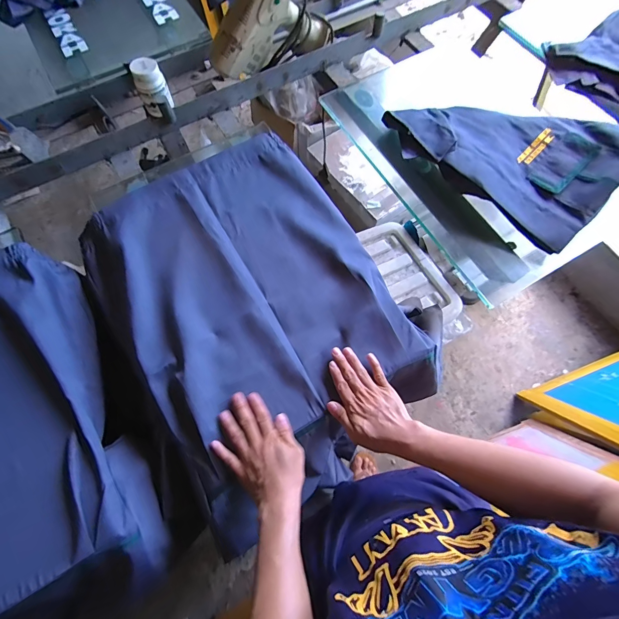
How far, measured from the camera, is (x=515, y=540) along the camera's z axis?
1.024ft

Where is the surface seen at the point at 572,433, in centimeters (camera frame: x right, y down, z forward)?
(87.2, 41.0, 111.1)

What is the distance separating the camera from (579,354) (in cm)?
151.8

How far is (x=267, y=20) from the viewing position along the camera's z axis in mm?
721

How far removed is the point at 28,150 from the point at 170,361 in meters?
0.57

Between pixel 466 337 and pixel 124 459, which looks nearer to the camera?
pixel 124 459

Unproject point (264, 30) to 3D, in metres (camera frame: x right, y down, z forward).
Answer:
(-0.099, -0.614, 0.737)

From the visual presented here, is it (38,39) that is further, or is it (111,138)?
(38,39)

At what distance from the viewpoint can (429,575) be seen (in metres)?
0.31

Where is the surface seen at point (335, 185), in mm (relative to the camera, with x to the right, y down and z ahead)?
(120, -563, 1526)

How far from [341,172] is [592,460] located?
1.33 metres

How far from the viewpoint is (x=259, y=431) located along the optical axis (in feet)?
1.69

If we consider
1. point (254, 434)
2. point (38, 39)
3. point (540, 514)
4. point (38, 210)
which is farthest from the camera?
point (38, 210)

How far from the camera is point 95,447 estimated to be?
20.80 inches

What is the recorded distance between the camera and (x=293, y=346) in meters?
0.57

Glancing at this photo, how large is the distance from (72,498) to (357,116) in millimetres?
932

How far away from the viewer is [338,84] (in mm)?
828

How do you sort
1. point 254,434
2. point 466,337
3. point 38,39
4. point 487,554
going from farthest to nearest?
point 466,337 → point 38,39 → point 254,434 → point 487,554

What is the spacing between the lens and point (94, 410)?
57.1 centimetres

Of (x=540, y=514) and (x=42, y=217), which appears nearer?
(x=540, y=514)

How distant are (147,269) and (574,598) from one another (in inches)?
26.34

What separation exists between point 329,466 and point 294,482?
0.17 meters

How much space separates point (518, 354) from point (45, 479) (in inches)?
66.31
